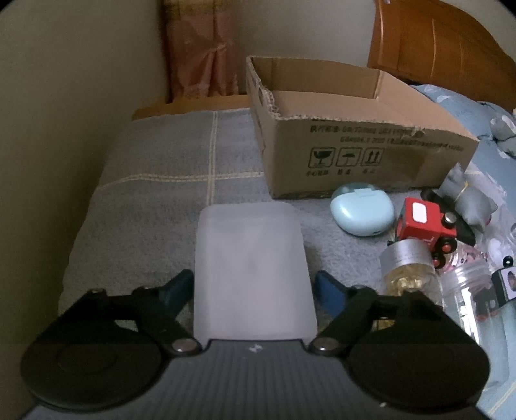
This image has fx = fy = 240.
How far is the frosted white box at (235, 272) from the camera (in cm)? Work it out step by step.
True span: about 5.9 cm
Edges: (195, 274), (308, 270)
Span in the image = sqrt((308 - 195)^2 + (274 - 270)^2) = 113 px
Distance from the camera = focal length * true span / span in the image = 240 * 5.9 / 113 = 12.5 cm
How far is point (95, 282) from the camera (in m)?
0.147
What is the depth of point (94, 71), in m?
0.259
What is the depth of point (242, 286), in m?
0.115
